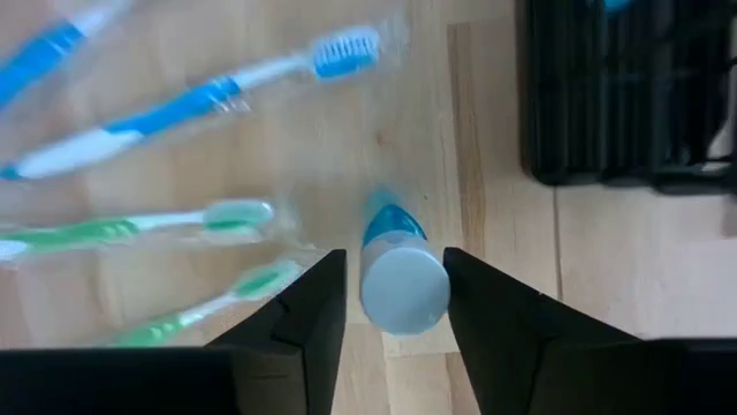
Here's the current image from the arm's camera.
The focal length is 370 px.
Input: What is the depth value of the white cap at (402, 287)? No need to be exact.
Output: 9 centimetres.
Input: Compute the depth of the point at (279, 248) in camera coordinates. No need to be exact.
Output: 18 centimetres.
Input: Work out how far the point at (123, 229) is from the camera's viewpoint. No need to be exact.
Output: 18 centimetres.
Input: Camera-to-point at (413, 66) range? No need to be exact.
Output: 17 centimetres.
Input: distance from camera to the point at (673, 330)? No need to be exact.
Output: 19 centimetres.
Input: Next, the distance between the white cap at (402, 287) and the point at (673, 330). No need to be exact.
Output: 18 centimetres.
